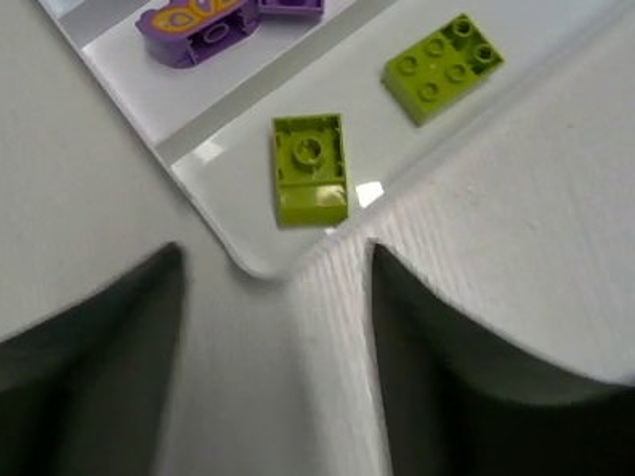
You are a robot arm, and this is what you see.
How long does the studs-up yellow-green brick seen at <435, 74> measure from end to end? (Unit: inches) 2.0 in
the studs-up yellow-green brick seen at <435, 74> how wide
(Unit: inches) 1.3 in
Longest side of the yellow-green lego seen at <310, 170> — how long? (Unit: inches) 2.0 in
